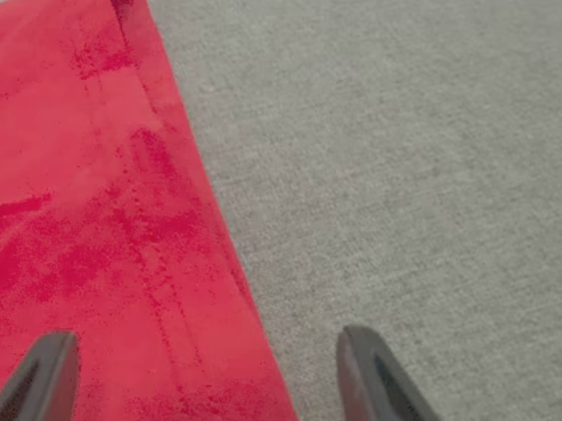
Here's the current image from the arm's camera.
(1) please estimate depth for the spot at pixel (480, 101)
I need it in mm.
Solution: ~193 millimeters.
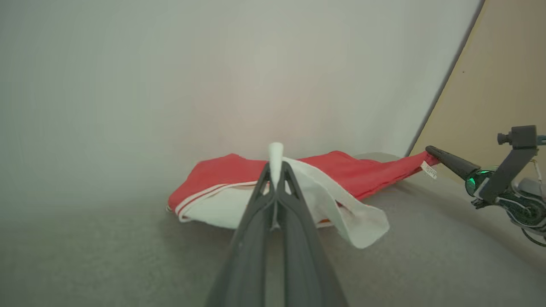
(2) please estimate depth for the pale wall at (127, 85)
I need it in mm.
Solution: ~282 millimeters.
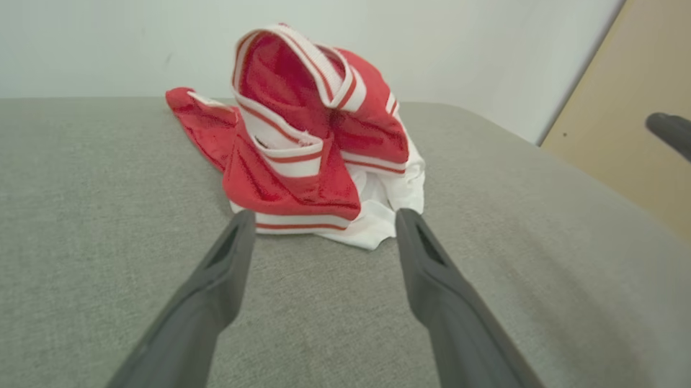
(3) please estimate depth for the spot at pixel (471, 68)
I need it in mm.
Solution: ~874 millimeters.
